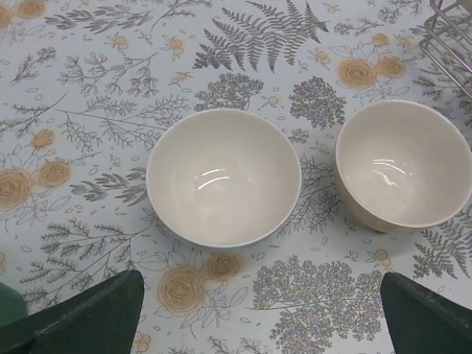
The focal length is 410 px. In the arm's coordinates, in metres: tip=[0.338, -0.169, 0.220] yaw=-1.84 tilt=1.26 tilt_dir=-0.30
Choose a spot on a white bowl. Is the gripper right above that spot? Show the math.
White bowl: pixel (223, 171)
Spot straight below the gripper: (238, 345)
Gap right in the image ≈ -0.019 m
Gap up in the image ≈ 0.143 m
Image right, in the arm's axes = (cos(yaw), sin(yaw)) = (cos(-1.84), sin(-1.84)) = (-0.266, -0.964)
Image up, in the arm's axes = (-sin(yaw), cos(yaw)) = (0.964, -0.266)
Move = gap right * image right + gap up * image up = -0.019 * (-0.266, -0.964) + 0.143 * (0.964, -0.266) = (0.143, -0.020) m
Goal = tip + move = (0.338, -0.169) + (0.143, -0.020) = (0.481, -0.189) m
Distance to move = sqrt(0.143^2 + (-0.020)^2) = 0.144 m
Lined up (within 0.02 m)? 0.144 >= 0.02, so no
